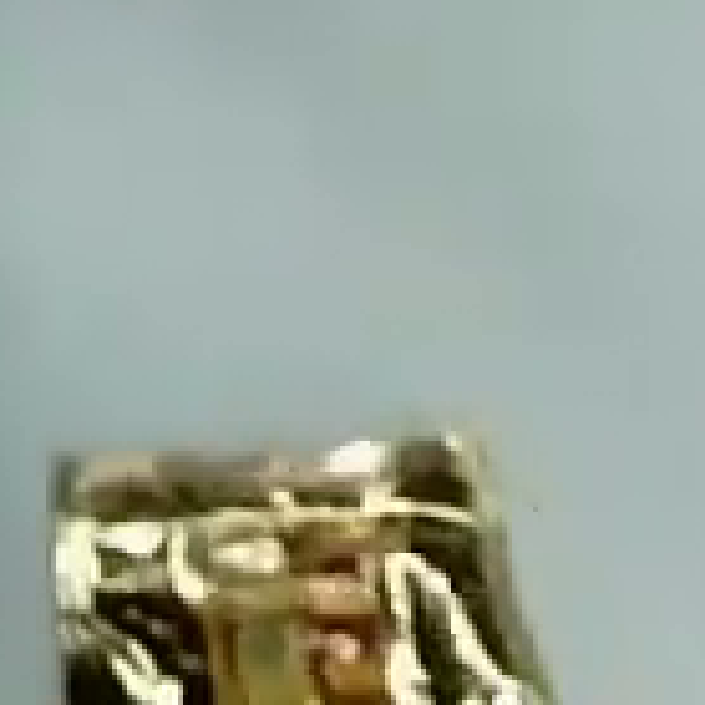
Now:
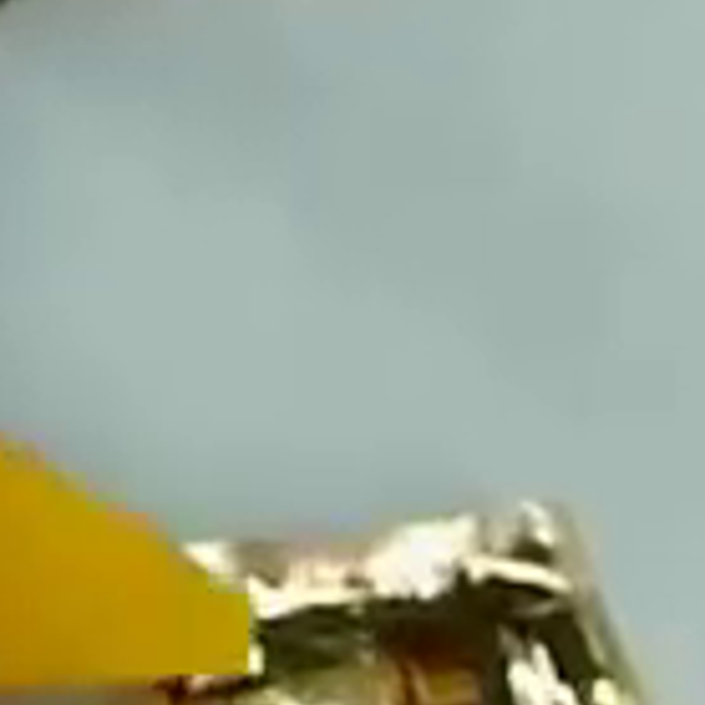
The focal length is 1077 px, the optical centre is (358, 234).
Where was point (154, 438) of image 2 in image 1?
[108, 350]
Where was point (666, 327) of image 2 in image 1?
[649, 342]
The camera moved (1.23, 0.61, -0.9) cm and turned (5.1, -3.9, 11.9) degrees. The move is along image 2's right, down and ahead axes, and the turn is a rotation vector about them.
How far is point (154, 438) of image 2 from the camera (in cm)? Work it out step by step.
Same point in image 1: (108, 350)
Lens distortion: small
Without the rotation = (108, 350) rotated by (-5.1, 3.9, -11.9) degrees = (220, 487)
Shift in x = 220 - 154 = 66 px
Pixels from centre = 220 - 358 = -138 px
Depth = (focal length * move right - pixels from centre * move ahead) / shift = (1077 * 1.23 - (-138) * (-0.9)) / 66 = (1324.71 - 124.2) / 66 = 1200.51 / 66 = 18.2 cm
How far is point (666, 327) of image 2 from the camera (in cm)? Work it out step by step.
Same point in image 1: (649, 342)
Lens distortion: too large to triangulate
Depth ≈ 18.3 cm
